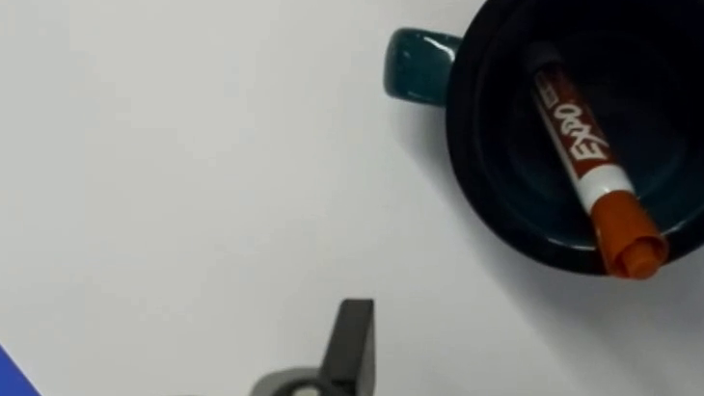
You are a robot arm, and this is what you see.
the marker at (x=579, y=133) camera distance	9 inches
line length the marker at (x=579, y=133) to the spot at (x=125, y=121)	9 inches
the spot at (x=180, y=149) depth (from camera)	14 inches
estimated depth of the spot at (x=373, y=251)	13 inches
